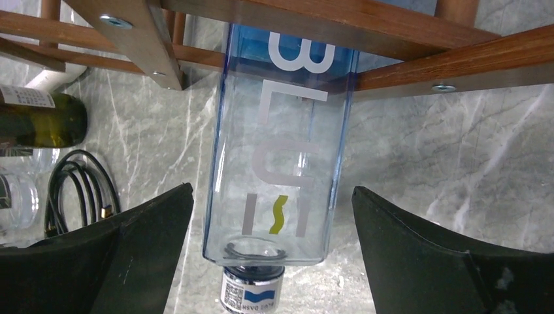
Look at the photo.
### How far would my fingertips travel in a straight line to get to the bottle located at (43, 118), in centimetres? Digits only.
33.7

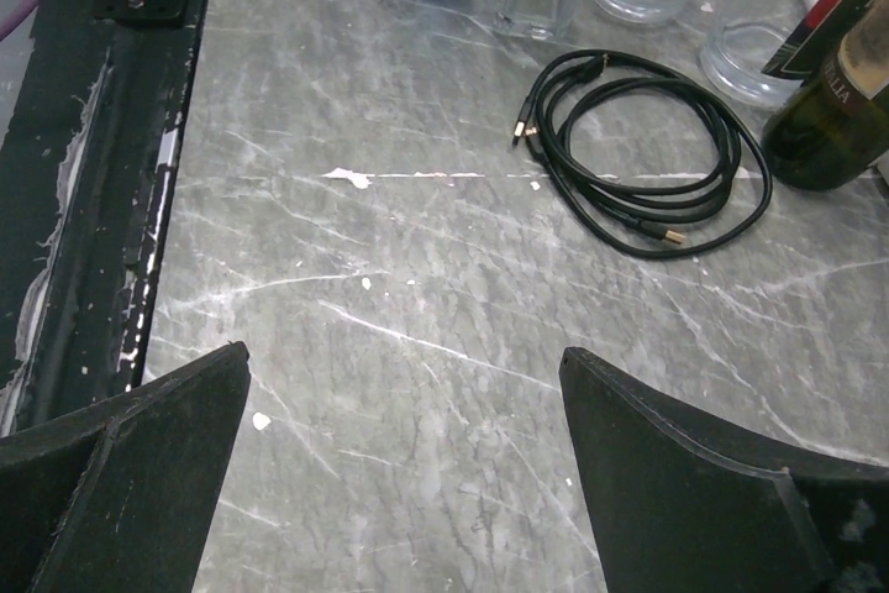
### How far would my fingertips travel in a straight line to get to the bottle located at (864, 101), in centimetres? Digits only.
35.2

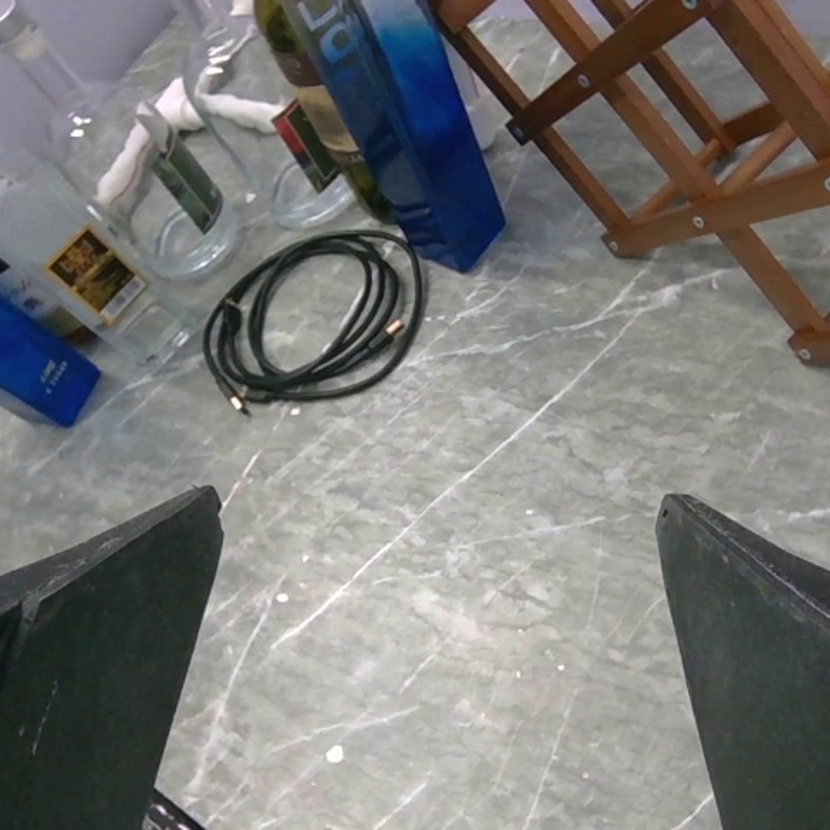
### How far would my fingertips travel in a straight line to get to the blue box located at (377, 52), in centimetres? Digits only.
39.2

